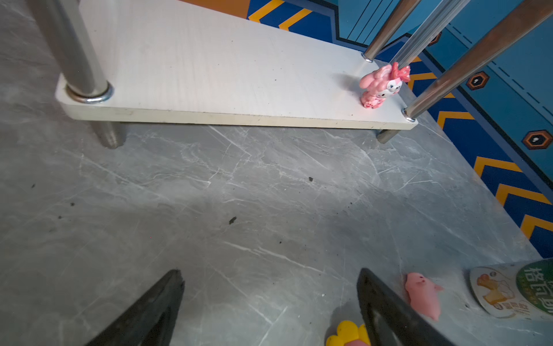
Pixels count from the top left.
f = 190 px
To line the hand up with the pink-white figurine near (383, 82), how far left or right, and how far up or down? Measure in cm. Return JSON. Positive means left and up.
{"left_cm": -16.9, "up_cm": 6.7}

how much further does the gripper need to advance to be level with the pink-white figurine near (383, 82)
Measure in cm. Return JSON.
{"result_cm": 24.0}

